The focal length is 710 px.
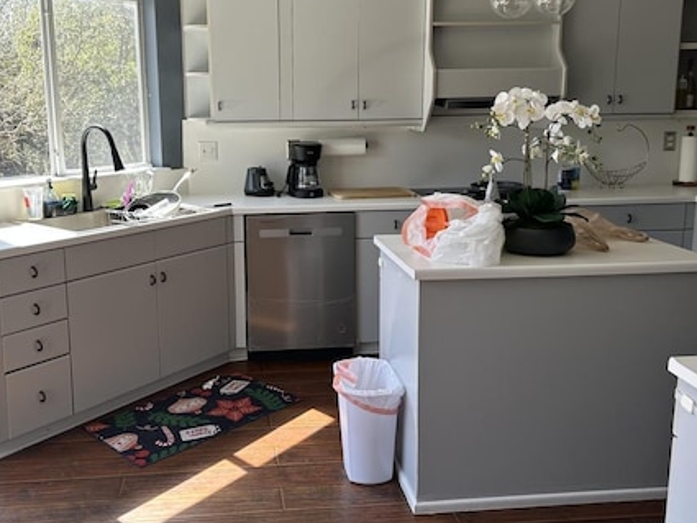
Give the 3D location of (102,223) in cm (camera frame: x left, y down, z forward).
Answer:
(125, -19, 350)

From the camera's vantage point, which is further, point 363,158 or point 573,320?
point 363,158

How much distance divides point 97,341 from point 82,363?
11 centimetres

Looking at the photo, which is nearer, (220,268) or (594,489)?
(594,489)

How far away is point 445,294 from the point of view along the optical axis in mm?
2353

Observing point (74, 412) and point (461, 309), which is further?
point (74, 412)

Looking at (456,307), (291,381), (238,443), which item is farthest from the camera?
(291,381)

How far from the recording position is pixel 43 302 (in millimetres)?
2838

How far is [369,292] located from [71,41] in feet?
6.79

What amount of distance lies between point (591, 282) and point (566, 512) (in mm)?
827

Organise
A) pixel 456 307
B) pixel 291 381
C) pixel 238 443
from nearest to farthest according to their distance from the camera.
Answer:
pixel 456 307 < pixel 238 443 < pixel 291 381

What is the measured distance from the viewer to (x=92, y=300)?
3.04m

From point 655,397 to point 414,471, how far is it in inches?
34.4

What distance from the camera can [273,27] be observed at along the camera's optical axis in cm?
371

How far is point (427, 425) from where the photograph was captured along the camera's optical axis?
2.46m

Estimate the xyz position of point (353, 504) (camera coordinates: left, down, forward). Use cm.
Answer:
(-1, 87, 261)

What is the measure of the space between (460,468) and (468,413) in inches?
8.2

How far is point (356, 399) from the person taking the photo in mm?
2593

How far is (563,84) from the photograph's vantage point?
3934mm

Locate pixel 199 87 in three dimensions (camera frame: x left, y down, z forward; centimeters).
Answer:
(86, -100, 397)

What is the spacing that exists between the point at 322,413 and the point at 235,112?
1.67m

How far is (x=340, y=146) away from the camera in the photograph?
13.4ft

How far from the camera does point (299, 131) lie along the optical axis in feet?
13.6
